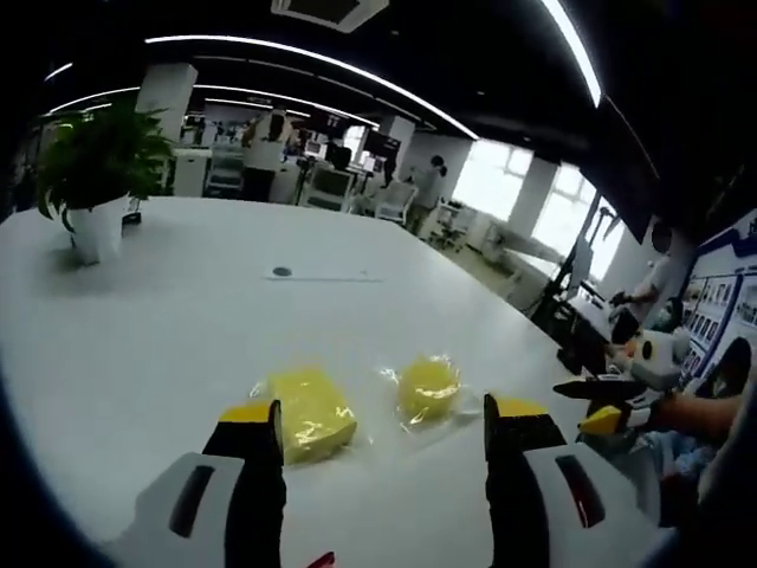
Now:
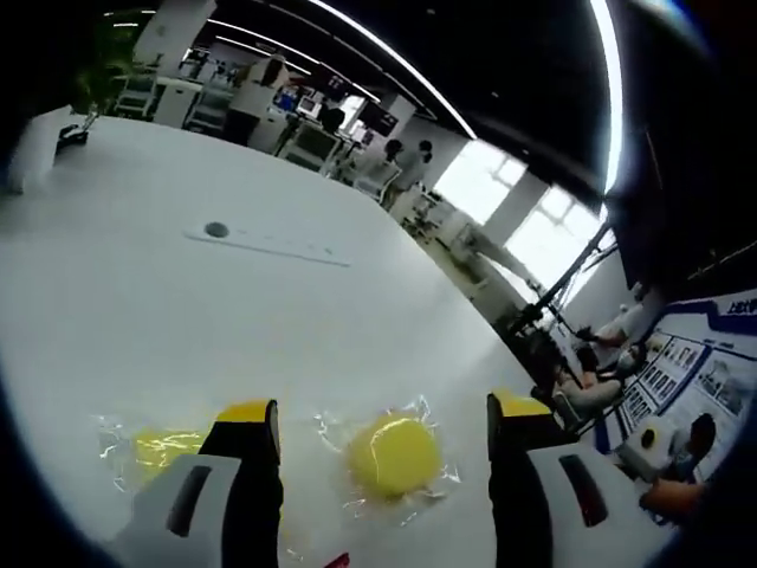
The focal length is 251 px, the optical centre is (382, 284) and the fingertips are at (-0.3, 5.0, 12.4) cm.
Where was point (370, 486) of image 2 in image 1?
[417, 410]
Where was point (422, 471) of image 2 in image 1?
[451, 397]
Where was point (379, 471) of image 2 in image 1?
[421, 399]
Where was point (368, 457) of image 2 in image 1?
[412, 390]
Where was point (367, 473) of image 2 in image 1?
[413, 400]
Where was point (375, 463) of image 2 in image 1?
[417, 389]
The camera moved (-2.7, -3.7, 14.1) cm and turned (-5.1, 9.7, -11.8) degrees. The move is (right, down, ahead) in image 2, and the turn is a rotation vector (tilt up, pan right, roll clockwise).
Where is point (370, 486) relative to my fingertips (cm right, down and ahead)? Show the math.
Same point in image 1: (417, 410)
Lens distortion: too large to triangulate
Estimated depth ≈ 15.8 cm
Right of the camera ≈ -1.0 cm
Down from the camera ≈ 16.8 cm
From the fingertips = (right, down, depth) - fingertips = (-1.0, 16.8, 15.8) - (-0.3, 5.0, 12.4) = (-0.7, 11.8, 3.4) cm
Would the fingertips close on that exact spot? no
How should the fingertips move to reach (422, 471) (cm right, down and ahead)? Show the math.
Same point in image 1: (451, 397)
Lens distortion: too large to triangulate
Estimated depth ≈ 17.3 cm
Right of the camera ≈ 3.5 cm
Down from the camera ≈ 16.4 cm
From the fingertips = (right, down, depth) - fingertips = (3.5, 16.4, 17.3) - (-0.3, 5.0, 12.4) = (3.8, 11.4, 4.9) cm
Would the fingertips close on that exact spot? no
